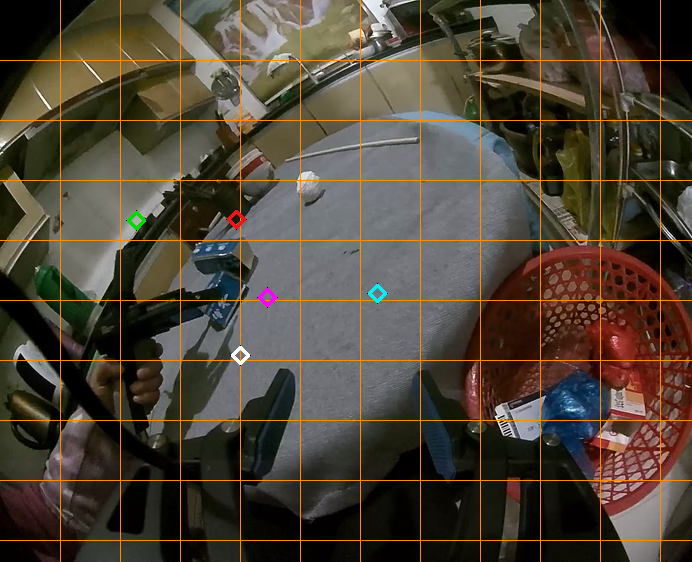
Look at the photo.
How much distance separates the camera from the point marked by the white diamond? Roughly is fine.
approximately 28 cm
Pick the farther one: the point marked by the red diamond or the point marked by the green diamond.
the point marked by the green diamond
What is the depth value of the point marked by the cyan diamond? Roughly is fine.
approximately 22 cm
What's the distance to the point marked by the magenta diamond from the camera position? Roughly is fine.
approximately 32 cm
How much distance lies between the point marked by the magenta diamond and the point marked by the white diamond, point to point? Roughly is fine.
approximately 8 cm
